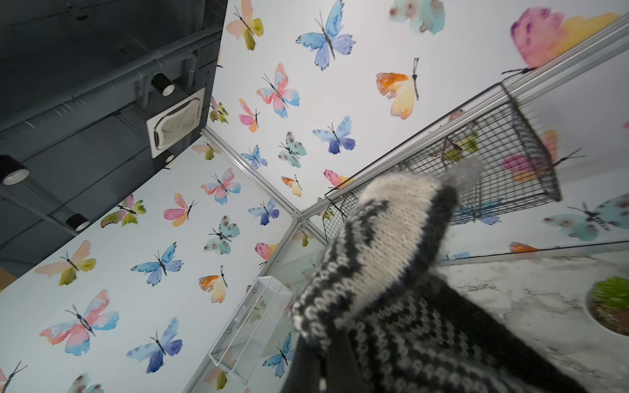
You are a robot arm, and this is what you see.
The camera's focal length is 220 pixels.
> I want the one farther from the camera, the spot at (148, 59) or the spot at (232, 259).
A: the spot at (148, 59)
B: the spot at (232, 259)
A
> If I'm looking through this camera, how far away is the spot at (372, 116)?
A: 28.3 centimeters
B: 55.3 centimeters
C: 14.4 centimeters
B
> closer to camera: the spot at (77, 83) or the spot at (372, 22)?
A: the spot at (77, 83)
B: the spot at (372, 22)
B
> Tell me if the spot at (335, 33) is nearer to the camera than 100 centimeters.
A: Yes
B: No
A
